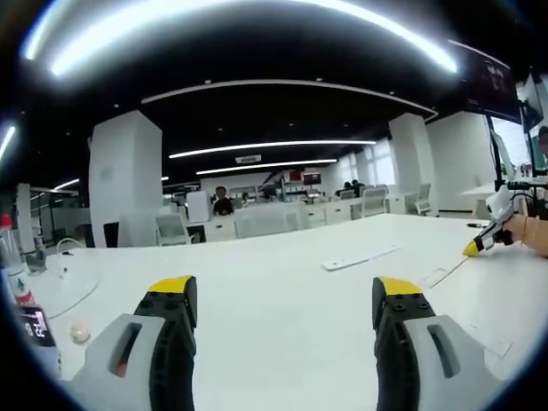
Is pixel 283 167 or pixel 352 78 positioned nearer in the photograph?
pixel 352 78

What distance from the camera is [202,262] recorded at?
0.698 metres

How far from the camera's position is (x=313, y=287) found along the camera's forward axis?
39.8cm

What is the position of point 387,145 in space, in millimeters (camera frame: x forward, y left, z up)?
(4373, -3179, 1706)

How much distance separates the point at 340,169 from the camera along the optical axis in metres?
5.061

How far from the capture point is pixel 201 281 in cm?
48.3

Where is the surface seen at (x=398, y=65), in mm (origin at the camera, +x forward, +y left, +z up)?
(1753, -1863, 2147)

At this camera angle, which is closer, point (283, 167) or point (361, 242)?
point (361, 242)

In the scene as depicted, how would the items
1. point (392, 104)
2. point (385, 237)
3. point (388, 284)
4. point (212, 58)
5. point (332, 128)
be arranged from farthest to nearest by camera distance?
point (332, 128) > point (392, 104) > point (212, 58) > point (385, 237) > point (388, 284)

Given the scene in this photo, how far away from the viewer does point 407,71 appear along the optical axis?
1.825m

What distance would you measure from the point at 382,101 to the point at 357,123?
40.85 inches

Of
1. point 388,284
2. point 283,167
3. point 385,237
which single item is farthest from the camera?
point 283,167

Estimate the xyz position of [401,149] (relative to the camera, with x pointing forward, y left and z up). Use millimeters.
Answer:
(3482, -2963, 1310)

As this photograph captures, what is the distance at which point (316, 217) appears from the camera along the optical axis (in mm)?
2643

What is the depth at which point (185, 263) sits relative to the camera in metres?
0.693

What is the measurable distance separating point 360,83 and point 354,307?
336.4 centimetres

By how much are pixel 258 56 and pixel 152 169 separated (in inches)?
98.01

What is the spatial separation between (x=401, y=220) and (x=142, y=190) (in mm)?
3194

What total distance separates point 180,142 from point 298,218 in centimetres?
408.3

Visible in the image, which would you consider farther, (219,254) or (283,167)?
(283,167)

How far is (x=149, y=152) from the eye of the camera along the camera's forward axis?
267.8 centimetres

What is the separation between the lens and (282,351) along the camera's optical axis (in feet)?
0.643

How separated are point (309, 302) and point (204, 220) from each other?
7.457 ft
